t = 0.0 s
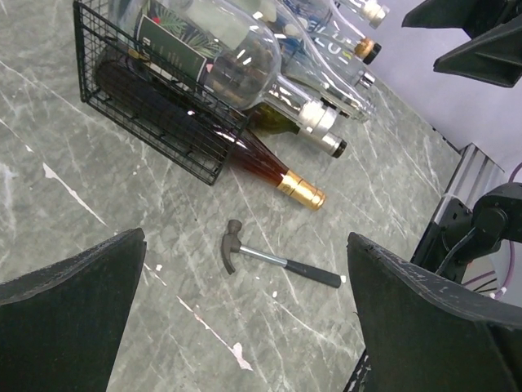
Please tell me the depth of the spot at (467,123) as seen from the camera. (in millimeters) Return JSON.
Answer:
{"value_mm": 738}
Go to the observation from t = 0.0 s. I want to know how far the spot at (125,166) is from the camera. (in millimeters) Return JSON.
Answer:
{"value_mm": 432}
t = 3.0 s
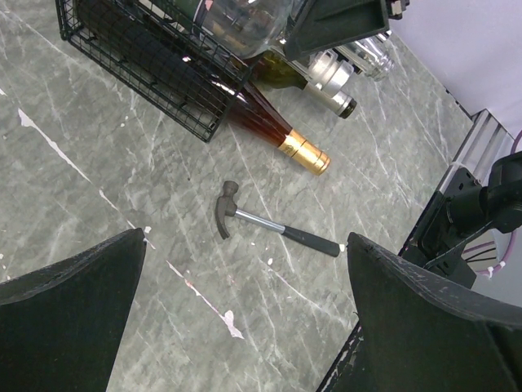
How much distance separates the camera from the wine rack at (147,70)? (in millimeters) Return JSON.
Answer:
{"value_mm": 387}
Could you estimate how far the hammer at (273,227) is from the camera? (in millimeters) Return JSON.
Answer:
{"value_mm": 418}
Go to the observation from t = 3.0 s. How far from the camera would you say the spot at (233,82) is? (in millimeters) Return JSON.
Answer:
{"value_mm": 389}
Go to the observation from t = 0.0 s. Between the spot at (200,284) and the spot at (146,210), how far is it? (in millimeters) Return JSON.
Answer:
{"value_mm": 109}
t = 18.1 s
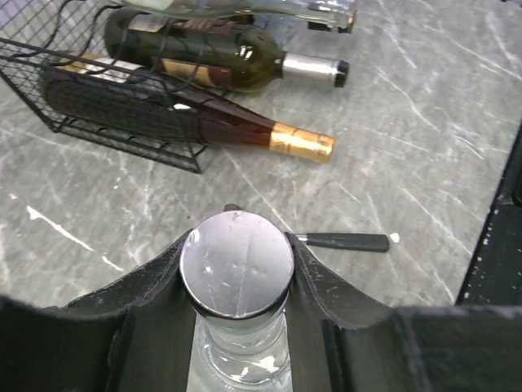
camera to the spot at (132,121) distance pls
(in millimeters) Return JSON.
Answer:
{"value_mm": 374}
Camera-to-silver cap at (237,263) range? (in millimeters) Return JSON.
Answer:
{"value_mm": 100}
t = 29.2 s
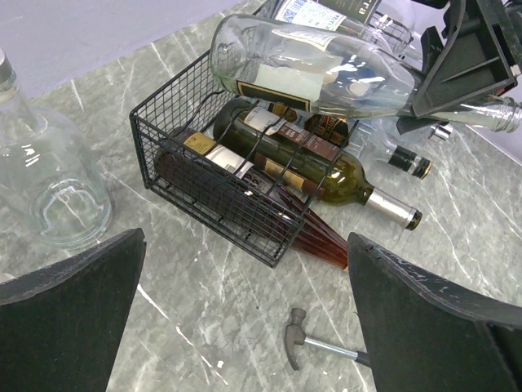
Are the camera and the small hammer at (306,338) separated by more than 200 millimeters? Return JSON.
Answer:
{"value": true}
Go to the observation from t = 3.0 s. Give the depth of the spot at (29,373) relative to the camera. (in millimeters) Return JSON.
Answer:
{"value_mm": 75}
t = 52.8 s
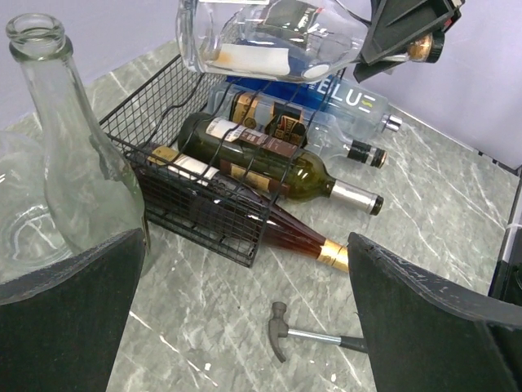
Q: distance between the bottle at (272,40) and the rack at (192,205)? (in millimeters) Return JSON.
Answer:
{"value_mm": 207}
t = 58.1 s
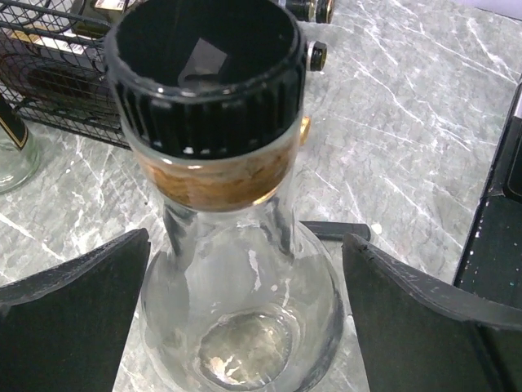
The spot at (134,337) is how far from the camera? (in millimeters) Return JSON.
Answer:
{"value_mm": 266}
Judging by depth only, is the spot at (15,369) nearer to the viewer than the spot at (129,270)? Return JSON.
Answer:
{"value": true}
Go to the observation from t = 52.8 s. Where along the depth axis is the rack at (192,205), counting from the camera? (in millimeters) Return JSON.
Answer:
{"value_mm": 429}
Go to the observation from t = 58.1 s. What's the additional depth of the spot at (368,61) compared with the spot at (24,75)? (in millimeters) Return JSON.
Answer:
{"value_mm": 99}
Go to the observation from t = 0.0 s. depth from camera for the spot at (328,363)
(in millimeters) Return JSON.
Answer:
{"value_mm": 419}
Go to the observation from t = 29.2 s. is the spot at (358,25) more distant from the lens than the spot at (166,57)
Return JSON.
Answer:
{"value": false}
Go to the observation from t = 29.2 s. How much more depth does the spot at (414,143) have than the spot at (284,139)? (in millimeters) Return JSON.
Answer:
{"value_mm": 149}
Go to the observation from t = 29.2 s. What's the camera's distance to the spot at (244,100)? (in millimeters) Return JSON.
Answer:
{"value_mm": 483}
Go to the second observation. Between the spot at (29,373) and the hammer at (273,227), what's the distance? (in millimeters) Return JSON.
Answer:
{"value_mm": 350}
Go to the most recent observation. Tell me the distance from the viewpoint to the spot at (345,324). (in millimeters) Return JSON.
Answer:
{"value_mm": 271}
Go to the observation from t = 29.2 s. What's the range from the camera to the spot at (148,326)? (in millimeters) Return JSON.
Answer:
{"value_mm": 386}
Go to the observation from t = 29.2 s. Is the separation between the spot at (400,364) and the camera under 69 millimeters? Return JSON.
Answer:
{"value": false}
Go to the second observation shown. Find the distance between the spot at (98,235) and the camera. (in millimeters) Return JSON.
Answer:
{"value_mm": 346}
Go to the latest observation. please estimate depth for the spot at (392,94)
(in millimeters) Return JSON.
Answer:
{"value_mm": 414}
